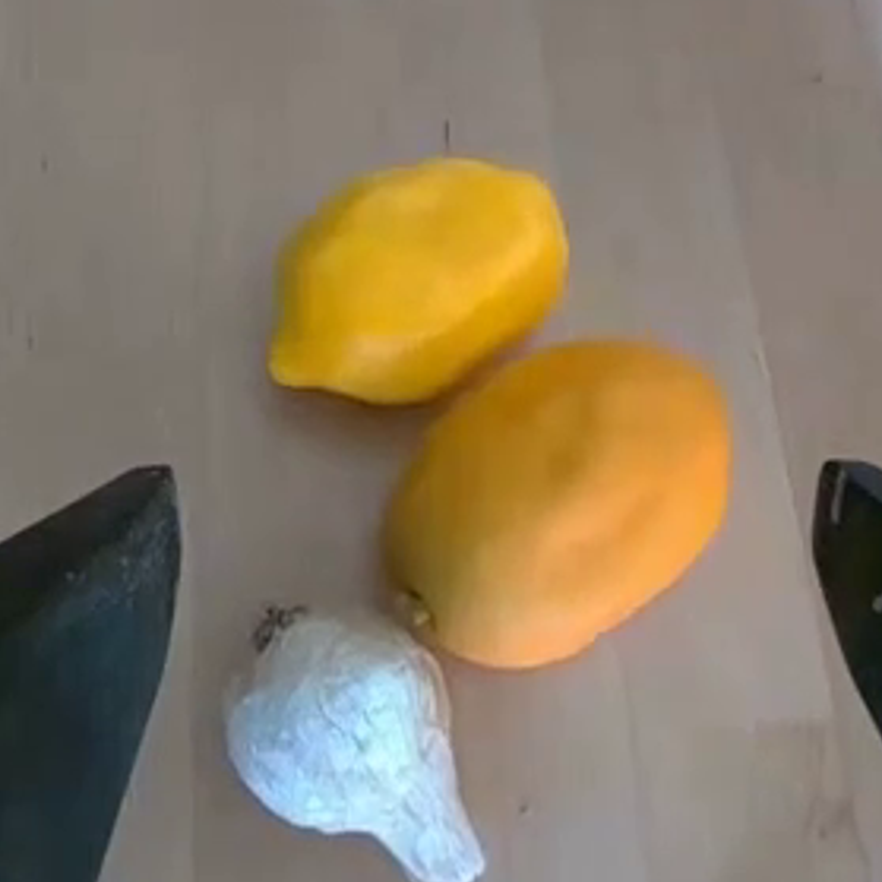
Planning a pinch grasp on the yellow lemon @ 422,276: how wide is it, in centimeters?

roughly 6.3 centimeters

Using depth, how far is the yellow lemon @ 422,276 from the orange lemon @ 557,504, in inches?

2.1 inches

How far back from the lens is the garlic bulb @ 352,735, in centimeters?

The depth is 18.1 centimeters.

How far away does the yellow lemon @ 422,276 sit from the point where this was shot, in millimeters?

About 207 millimeters.

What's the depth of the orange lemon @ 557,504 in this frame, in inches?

Approximately 7.3 inches.

